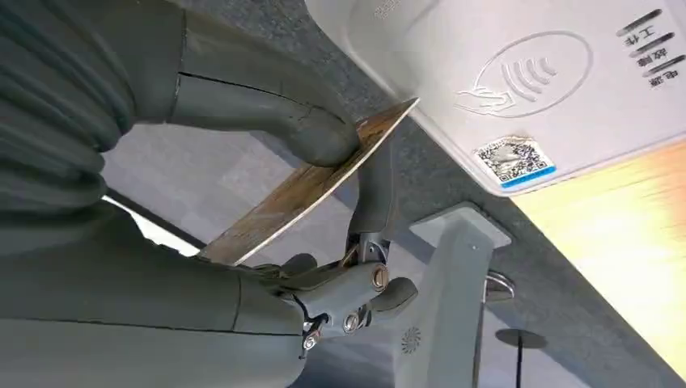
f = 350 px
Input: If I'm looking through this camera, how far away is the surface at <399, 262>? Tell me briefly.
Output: That's 1.76 meters.
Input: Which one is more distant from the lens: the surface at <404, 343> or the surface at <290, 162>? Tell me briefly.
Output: That would be the surface at <290, 162>.
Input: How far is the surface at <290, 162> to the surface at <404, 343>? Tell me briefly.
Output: 0.78 meters
